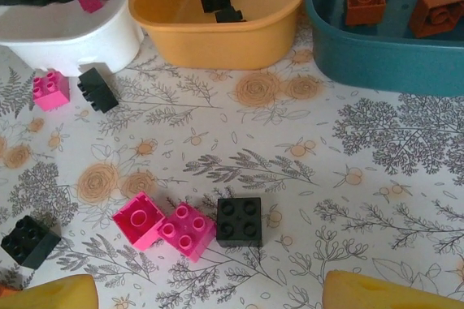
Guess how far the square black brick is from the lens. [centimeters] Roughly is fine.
22
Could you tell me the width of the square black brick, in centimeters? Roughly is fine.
3
